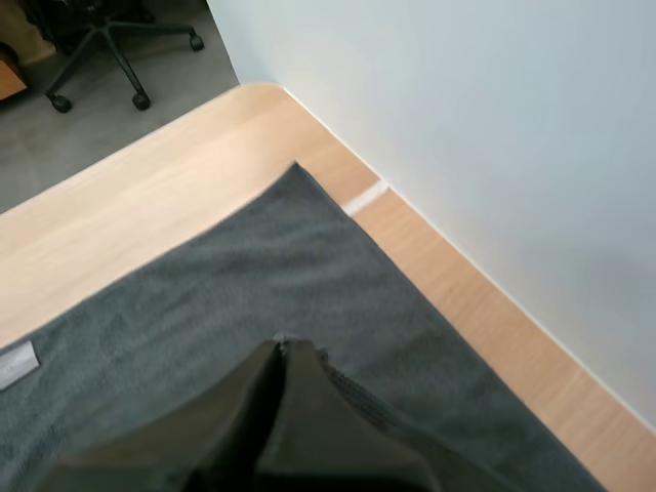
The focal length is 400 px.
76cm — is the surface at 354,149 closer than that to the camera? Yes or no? Yes
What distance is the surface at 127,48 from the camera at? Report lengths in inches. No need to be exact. About 71in
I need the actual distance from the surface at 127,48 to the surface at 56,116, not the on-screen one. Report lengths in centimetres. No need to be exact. About 45cm
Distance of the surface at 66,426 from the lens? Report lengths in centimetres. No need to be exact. About 28cm
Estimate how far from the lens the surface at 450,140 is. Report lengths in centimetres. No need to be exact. About 24cm
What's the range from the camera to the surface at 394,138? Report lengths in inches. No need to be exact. About 12in
